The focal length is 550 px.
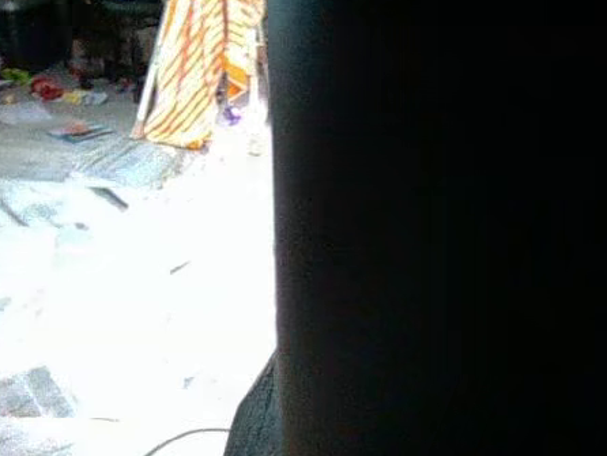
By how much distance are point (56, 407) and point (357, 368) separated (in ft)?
3.938

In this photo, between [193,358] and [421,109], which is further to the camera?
[193,358]

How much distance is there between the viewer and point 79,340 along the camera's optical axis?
126.8cm

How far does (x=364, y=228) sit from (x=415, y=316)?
1.1 cm

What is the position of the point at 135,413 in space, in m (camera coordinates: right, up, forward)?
(-0.333, -0.366, 1.099)

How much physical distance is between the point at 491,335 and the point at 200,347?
1.273 meters

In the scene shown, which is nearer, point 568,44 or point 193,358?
point 568,44

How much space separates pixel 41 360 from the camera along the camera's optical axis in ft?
3.968

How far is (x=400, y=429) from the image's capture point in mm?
61

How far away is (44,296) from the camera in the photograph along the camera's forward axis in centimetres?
140.0

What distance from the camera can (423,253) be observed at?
0.054 meters

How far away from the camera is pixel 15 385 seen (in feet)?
3.740

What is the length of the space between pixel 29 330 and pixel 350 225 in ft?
4.606

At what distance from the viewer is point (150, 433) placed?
1057 mm

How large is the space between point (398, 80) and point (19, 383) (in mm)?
1286

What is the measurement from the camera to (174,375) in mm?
1197

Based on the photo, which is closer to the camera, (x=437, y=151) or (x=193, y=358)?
(x=437, y=151)

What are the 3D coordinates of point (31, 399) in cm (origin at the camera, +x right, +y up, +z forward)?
(-53.9, -34.1, 111.5)

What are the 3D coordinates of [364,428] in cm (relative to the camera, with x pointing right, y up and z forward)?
(0.7, -2.3, 6.3)

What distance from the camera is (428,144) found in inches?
2.03
